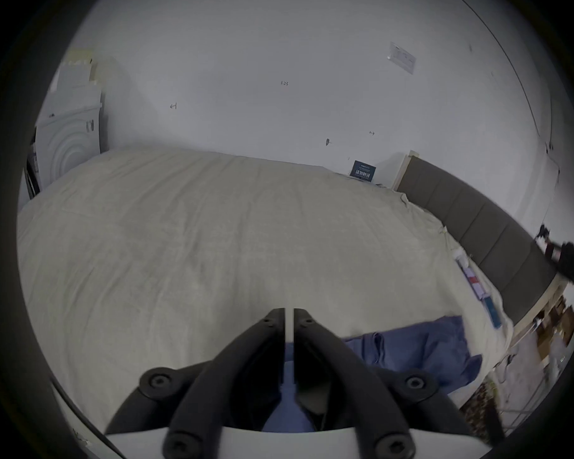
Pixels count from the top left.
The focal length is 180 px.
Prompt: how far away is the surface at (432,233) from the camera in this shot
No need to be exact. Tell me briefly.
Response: About 61 centimetres.

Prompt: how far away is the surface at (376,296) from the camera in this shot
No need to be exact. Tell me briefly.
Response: About 31 centimetres.

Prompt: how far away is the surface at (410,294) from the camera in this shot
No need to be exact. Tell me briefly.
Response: About 33 centimetres.

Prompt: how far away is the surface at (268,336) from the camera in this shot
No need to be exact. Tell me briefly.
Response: About 7 centimetres.

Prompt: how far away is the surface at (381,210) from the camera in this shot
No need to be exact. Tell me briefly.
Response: About 67 centimetres.

